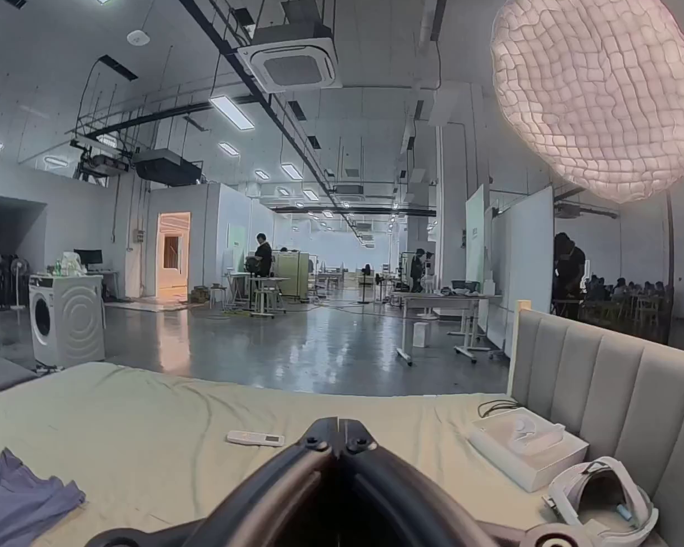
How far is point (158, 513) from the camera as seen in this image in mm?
424

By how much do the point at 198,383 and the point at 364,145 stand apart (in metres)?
7.67

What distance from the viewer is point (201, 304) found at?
6.94 metres

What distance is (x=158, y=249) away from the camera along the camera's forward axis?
709.2 centimetres

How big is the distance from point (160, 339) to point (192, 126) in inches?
230.04

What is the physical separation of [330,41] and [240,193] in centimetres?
537.3

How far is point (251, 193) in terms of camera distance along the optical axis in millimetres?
7613

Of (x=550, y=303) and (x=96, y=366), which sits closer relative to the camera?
(x=96, y=366)

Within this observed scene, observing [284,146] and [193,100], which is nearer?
[193,100]

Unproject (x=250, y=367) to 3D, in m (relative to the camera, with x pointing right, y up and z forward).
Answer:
(-0.924, -0.948, 3.027)

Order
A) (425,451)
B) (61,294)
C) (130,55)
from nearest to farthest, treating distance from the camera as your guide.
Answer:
1. (425,451)
2. (61,294)
3. (130,55)

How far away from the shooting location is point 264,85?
3.51 m

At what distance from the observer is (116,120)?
5817 mm

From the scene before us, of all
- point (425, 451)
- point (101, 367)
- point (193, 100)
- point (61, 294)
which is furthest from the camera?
point (193, 100)

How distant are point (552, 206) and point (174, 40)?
21.201ft

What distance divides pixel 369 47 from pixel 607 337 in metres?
6.27

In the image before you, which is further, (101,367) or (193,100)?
(193,100)

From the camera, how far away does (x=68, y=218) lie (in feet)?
17.34

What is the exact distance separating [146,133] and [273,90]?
5.00m

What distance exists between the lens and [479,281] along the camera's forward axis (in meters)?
3.88

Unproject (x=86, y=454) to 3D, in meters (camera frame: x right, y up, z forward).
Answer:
(-0.648, -0.451, 0.537)

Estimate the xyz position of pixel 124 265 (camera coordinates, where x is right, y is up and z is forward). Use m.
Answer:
(-5.244, 0.250, 6.472)

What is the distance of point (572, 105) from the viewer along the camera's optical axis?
2.610ft
